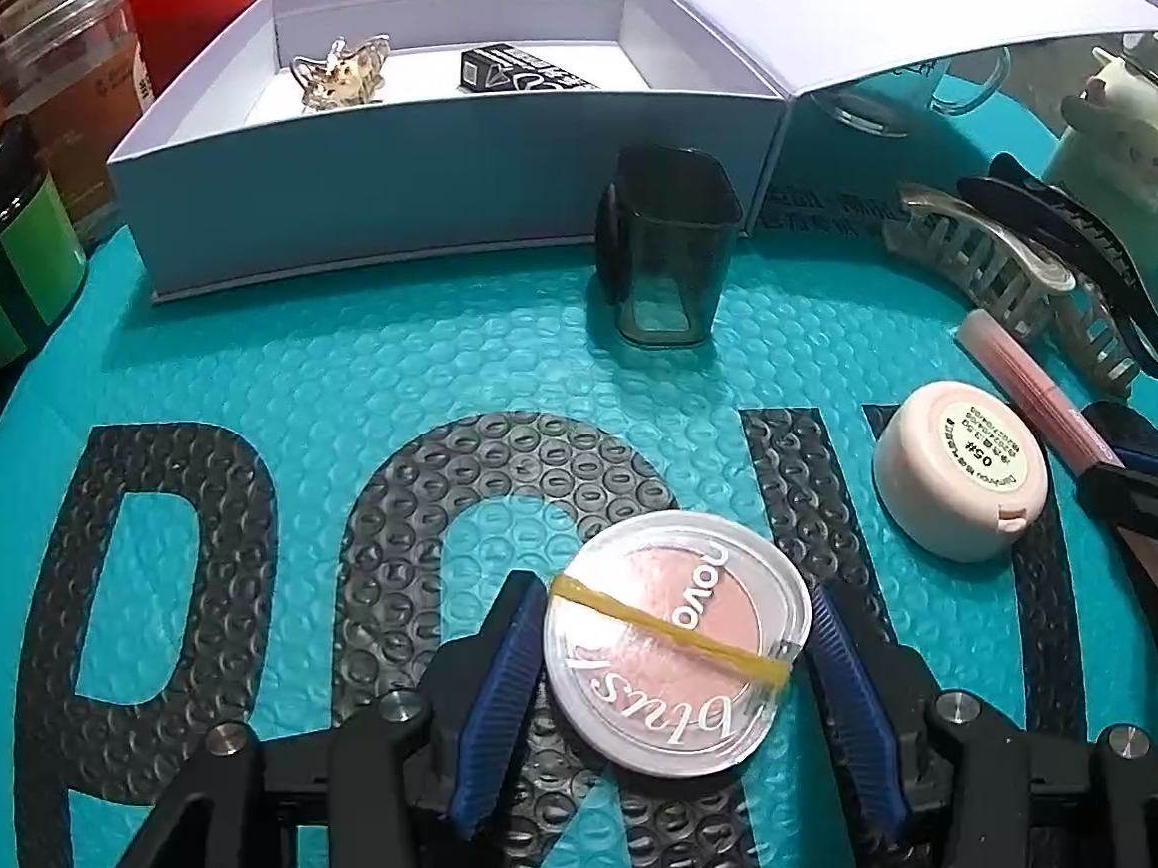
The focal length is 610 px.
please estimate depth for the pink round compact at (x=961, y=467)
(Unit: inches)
5.6 inches

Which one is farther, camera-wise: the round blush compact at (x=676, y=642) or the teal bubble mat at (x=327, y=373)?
The teal bubble mat

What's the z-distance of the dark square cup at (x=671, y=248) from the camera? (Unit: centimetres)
14.9 centimetres

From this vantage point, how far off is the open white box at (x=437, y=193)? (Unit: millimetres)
168 millimetres

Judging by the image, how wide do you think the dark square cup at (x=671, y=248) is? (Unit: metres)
0.038 metres

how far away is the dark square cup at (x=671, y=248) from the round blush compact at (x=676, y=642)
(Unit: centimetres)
9.3 centimetres

